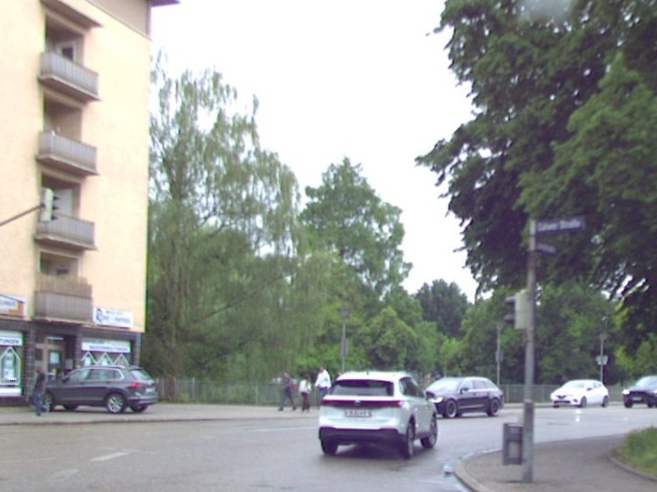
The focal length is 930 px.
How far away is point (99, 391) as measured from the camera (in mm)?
32372

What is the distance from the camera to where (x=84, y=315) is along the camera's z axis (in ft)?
120

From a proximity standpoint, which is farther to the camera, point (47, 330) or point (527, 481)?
point (47, 330)

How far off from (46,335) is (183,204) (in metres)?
18.3

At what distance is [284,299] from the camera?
190ft

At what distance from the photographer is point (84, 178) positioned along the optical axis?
3735cm

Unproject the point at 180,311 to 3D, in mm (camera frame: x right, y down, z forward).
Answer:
(-7415, 3346, 48216)

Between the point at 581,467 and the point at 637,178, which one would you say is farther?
the point at 581,467

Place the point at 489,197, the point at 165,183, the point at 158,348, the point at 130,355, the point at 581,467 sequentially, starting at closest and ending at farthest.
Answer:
the point at 581,467 < the point at 489,197 < the point at 130,355 < the point at 158,348 < the point at 165,183

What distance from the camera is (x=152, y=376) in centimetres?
5107

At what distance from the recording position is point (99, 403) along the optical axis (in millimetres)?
32300

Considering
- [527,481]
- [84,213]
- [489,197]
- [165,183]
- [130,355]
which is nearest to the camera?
[527,481]

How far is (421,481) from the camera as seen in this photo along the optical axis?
14.6m

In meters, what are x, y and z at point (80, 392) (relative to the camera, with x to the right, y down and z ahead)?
(-8.44, 4.95, 32.52)

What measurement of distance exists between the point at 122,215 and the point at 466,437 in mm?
20282

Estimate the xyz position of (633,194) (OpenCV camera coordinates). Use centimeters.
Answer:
(486, -81, 1466)

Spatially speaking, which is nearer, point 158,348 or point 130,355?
point 130,355

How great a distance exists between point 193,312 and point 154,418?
60.9 feet

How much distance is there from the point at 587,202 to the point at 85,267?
83.3ft

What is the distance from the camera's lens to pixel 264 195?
53.7m

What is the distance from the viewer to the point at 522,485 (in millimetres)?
13525

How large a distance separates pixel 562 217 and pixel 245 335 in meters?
37.1

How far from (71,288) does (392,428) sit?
22.1 m
